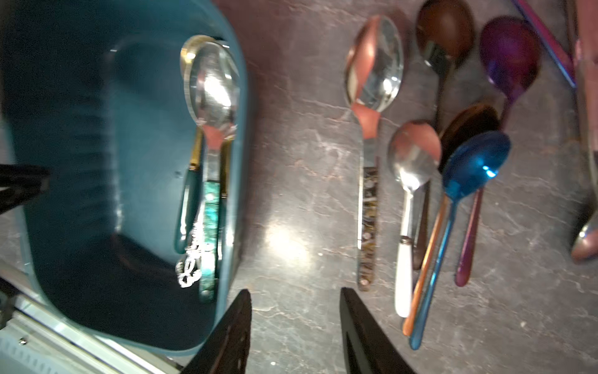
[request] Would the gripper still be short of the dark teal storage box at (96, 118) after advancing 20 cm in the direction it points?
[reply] nope
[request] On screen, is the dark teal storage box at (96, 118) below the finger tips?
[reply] Nope.
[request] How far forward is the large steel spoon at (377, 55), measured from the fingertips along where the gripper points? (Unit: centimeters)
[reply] 10.1 cm in the pointing direction.
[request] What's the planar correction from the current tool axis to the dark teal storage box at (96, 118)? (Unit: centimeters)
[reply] Shift it 18.2 cm left and 5.2 cm up.
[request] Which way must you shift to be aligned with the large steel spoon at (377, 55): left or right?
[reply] right
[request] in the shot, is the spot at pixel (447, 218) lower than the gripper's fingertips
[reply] Nope.
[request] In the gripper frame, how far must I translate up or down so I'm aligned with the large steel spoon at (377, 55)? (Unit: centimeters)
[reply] Roughly 9.7 cm up.
